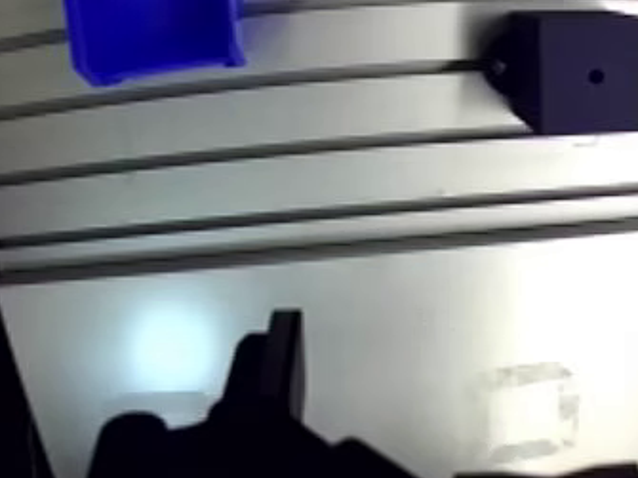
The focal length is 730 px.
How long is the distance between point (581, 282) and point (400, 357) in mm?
152

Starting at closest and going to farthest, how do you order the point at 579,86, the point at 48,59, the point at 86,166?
the point at 579,86 → the point at 48,59 → the point at 86,166

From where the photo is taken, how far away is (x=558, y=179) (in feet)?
1.707

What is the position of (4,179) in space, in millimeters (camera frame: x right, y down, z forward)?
(-241, -45, 523)

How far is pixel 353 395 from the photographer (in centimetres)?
57.2

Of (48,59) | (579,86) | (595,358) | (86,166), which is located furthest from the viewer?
(595,358)

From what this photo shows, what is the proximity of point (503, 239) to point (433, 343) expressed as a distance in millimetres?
98

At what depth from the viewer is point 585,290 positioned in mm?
542

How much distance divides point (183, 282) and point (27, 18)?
22.5 cm

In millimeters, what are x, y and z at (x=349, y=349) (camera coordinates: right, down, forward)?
(23, 85, 557)

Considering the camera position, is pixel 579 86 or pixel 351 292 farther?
pixel 351 292

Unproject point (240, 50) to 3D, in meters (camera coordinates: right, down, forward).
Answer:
(-0.047, -0.111, 0.422)

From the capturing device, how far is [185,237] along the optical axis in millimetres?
535

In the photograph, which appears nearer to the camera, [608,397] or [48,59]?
[48,59]

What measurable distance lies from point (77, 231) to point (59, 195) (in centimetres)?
3.3

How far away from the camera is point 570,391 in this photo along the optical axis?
0.574 m

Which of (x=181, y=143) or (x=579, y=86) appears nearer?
(x=579, y=86)

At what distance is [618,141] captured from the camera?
0.509m

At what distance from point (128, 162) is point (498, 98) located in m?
0.269

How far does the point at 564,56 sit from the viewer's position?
16.45 inches

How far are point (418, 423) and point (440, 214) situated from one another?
17.8 centimetres

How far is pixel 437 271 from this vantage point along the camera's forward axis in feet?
1.753

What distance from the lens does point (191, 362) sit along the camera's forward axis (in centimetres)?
55.8
